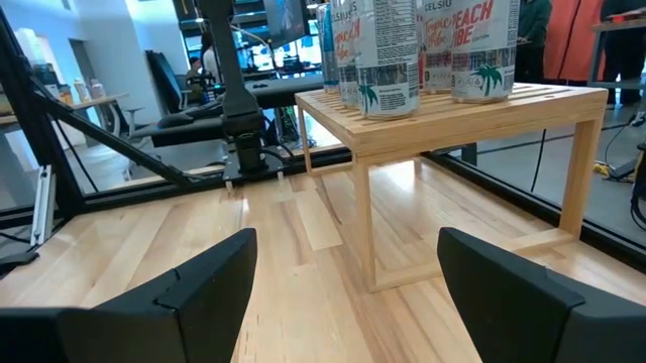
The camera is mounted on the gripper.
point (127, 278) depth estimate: 0.419 meters
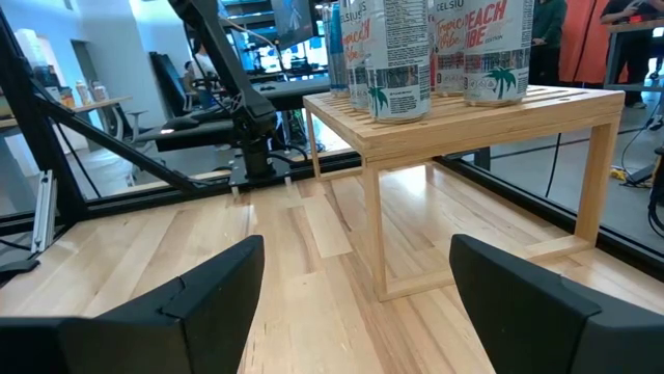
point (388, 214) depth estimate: 0.507 meters
